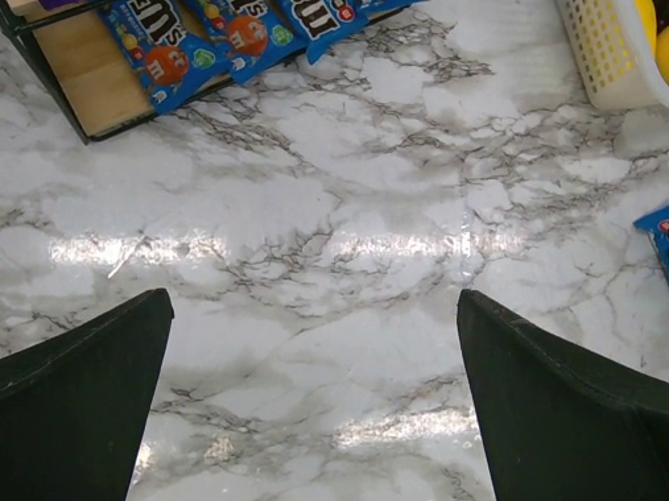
**How far off are the gripper fingertips from the thin blue packet located at [317, 3]?**
0.329 m

**Along the gripper's pointing direction, would the basket located at [615, 62] lie beyond a 0.1 m advance? Write 1 for yes and 0 for no.**
1

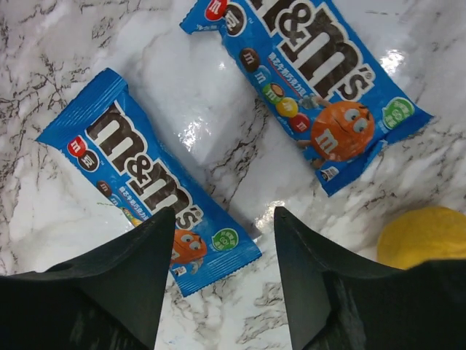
**How far off are the gripper fingertips from the thin blue packet located at [103, 133]?**
0.080 m

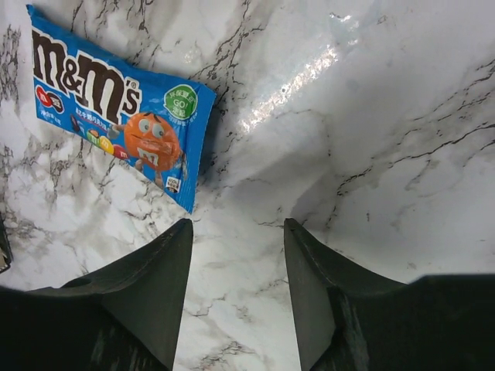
**How far off are the gripper fingertips from the blue packet located at [145, 116]?**
0.070 m

